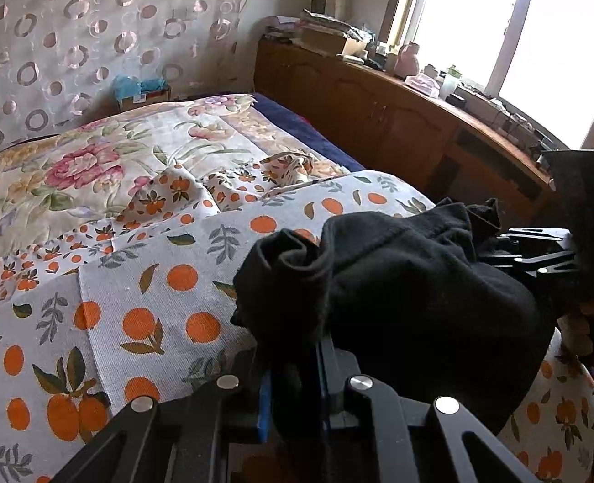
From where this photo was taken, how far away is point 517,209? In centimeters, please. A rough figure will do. 92 cm
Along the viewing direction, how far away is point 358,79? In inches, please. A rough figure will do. 49 in
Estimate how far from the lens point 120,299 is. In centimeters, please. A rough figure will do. 15 cm
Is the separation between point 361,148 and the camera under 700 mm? no
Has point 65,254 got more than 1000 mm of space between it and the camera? no
